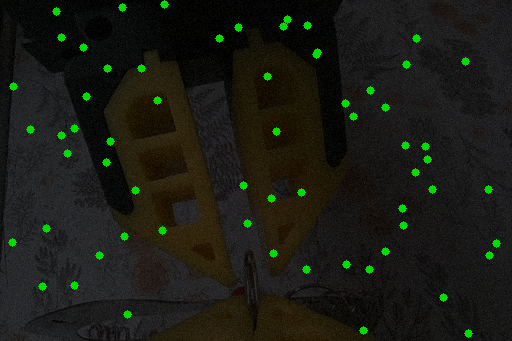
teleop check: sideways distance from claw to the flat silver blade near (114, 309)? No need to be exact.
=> 10 centimeters to the left
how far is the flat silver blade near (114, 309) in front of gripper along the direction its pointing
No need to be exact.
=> 12 centimeters
